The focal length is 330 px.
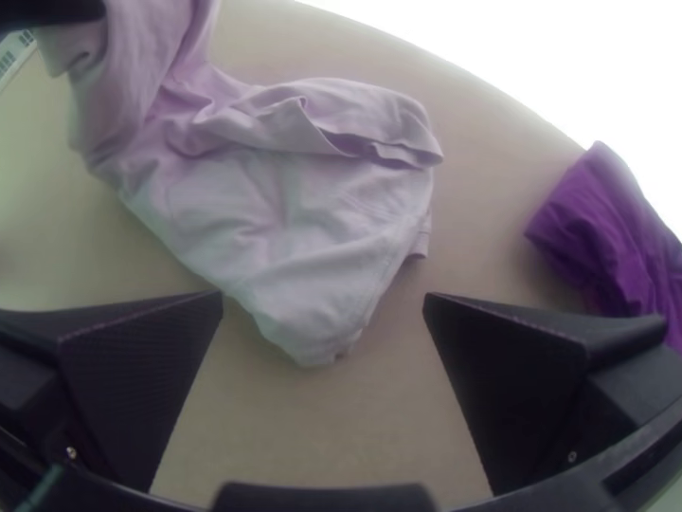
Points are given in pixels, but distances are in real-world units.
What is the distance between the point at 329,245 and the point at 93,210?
10.67 inches

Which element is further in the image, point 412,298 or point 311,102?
point 412,298

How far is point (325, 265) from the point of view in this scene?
200 millimetres

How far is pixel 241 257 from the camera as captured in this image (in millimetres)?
208

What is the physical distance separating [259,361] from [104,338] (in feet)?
0.74

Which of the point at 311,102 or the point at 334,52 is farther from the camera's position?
the point at 334,52

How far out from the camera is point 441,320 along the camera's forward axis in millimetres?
97

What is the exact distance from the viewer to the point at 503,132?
1.028ft

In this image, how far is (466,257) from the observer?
28.4 centimetres

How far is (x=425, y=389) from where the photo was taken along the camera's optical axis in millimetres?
260

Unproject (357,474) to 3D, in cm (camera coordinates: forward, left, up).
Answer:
(24.3, -1.7, -19.6)

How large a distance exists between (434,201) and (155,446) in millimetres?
284

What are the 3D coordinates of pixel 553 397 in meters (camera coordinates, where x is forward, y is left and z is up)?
(0.050, -0.042, -0.029)

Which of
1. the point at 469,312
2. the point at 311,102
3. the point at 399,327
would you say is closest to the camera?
the point at 469,312

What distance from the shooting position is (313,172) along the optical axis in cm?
22.0

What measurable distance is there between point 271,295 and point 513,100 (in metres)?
0.35

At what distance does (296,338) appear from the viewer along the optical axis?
0.703 feet

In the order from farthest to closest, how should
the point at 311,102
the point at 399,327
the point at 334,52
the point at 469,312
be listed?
the point at 334,52 > the point at 399,327 > the point at 311,102 > the point at 469,312

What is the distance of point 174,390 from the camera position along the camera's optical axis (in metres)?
0.07

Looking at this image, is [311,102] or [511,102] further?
[511,102]

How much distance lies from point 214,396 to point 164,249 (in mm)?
142

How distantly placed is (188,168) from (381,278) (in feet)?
0.54

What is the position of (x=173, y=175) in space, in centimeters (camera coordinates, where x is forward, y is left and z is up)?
(22.5, 13.1, 6.0)
